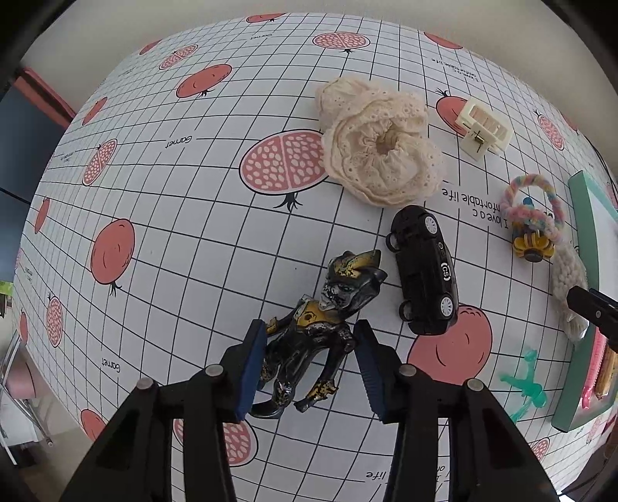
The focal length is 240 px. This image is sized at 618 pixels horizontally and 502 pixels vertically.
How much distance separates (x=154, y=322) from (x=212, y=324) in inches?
2.03

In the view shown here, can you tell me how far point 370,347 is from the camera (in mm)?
87

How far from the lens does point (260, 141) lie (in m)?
0.168

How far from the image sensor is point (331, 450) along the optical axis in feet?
0.407

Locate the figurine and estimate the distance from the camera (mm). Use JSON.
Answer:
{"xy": [317, 331], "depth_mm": 100}

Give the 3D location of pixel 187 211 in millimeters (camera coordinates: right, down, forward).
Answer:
(-89, -39, 160)

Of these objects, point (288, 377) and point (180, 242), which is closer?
point (288, 377)

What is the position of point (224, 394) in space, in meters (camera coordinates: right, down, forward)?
(-0.026, 0.042, 0.064)

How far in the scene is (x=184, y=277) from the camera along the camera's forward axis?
5.97 inches

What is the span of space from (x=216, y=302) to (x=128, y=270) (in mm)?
91

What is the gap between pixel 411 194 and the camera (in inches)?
5.38

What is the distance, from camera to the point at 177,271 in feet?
0.501

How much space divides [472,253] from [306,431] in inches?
6.65

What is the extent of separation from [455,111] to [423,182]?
0.127 meters

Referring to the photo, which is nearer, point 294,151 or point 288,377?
point 288,377

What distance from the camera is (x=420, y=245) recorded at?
0.123 m

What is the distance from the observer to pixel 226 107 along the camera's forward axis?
0.588 feet
